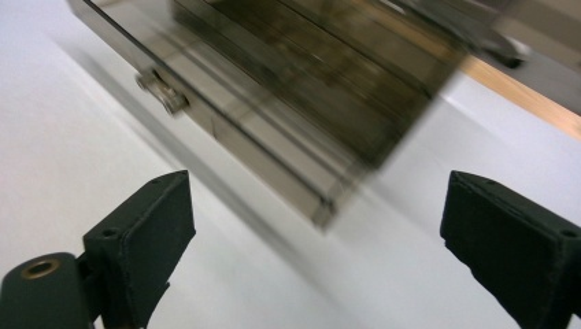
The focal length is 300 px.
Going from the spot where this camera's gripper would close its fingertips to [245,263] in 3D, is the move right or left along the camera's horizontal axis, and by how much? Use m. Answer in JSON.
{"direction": "left", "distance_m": 0.032}

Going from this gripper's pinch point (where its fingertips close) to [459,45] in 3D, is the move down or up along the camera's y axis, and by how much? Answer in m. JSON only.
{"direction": "up", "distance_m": 0.060}

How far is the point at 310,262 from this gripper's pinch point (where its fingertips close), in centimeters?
7.4

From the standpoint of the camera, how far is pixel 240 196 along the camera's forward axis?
18.3 centimetres

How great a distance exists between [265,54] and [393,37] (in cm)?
10.0

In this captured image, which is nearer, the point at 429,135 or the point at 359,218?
the point at 359,218

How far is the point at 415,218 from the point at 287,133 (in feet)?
0.350

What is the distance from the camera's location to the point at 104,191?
0.551 ft

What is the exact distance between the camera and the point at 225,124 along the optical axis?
14.6cm

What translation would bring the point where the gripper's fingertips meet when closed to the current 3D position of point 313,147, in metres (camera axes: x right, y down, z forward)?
(0.008, -0.019, 0.105)

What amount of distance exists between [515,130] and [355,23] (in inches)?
8.57

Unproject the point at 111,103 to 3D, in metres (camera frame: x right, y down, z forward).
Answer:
(-0.123, -0.042, 0.205)

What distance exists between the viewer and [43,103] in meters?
0.194

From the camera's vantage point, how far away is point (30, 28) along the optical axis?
0.232 metres

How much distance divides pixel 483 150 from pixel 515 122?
70 mm

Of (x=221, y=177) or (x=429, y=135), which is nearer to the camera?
(x=221, y=177)

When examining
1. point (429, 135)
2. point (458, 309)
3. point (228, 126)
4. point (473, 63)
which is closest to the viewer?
point (228, 126)

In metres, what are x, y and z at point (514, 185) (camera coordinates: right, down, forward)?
(0.179, 0.017, 0.236)

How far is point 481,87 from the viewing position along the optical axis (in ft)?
1.025

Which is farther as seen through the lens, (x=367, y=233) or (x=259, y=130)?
(x=259, y=130)

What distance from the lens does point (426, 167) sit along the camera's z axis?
228mm

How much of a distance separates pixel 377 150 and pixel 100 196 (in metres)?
0.171

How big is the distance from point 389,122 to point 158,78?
0.137 meters

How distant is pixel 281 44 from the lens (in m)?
0.205

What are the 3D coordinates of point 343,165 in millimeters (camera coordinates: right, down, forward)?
(38, 1, 213)

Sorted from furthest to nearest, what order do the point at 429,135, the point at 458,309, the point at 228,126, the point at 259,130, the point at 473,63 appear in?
the point at 473,63, the point at 429,135, the point at 259,130, the point at 458,309, the point at 228,126

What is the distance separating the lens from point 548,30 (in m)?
1.042
